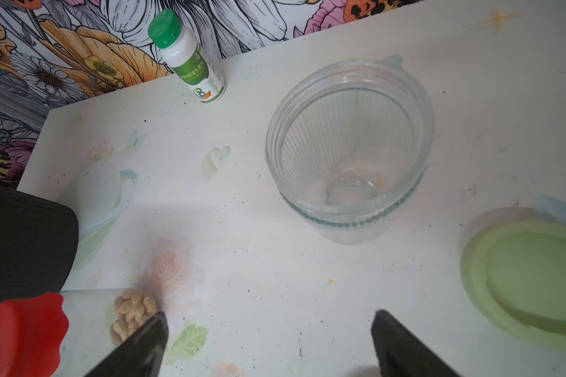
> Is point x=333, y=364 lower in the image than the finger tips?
Yes.
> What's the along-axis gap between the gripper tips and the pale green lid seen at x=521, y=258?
It's 6.4 cm.
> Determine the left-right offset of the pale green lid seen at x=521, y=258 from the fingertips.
18.9 cm to the right, roughly.
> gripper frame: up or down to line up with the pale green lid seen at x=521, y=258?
Move the gripper down.
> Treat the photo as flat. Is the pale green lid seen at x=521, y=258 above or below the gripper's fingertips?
In the photo, the pale green lid seen at x=521, y=258 is above the gripper's fingertips.
